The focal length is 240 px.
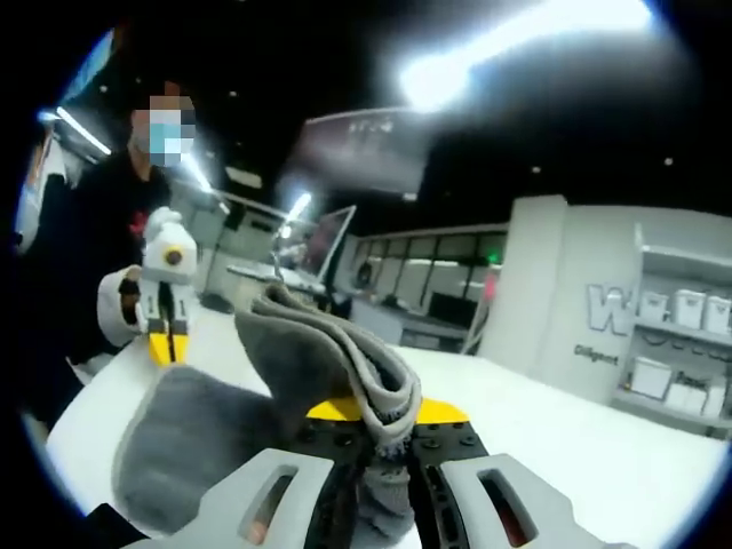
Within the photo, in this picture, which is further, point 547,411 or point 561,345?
point 561,345

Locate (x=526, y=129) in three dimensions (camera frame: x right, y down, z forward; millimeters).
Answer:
(1510, -1580, 1788)

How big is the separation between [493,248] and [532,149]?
184.1cm

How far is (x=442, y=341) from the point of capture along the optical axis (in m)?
2.641

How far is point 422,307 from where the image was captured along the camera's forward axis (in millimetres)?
4447

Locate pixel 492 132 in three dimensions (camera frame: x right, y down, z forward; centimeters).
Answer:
(120.6, -162.3, 203.6)

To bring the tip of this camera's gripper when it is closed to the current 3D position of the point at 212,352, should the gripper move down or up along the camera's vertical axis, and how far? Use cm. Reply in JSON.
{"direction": "down", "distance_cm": 6.1}

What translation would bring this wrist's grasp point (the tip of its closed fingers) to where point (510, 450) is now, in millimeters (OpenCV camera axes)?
(191, 204, 141)

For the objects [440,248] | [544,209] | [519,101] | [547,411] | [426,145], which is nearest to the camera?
[547,411]

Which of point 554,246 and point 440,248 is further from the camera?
point 440,248

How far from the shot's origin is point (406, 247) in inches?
206.59

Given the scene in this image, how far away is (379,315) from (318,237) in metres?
1.844

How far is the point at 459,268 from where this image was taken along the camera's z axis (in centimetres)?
404.2

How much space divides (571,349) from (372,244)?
5075mm

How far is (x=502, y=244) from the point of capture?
3465 millimetres

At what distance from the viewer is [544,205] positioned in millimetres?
2448

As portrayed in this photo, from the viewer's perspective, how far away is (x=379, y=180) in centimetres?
66.9

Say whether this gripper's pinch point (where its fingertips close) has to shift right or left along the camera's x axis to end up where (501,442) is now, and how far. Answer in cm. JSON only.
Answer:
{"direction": "right", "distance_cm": 18.4}

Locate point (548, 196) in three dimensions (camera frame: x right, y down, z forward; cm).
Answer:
(214.9, -111.0, 241.0)

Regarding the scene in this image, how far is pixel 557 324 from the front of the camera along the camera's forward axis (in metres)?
2.063

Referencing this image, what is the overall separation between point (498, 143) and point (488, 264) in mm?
1953

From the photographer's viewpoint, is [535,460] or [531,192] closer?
[535,460]

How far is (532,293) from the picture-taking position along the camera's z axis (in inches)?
94.24

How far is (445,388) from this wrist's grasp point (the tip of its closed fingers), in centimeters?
47.3

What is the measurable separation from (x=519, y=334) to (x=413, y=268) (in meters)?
2.829

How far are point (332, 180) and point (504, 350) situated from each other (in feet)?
8.547

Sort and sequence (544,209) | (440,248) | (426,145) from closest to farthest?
(426,145) < (544,209) < (440,248)
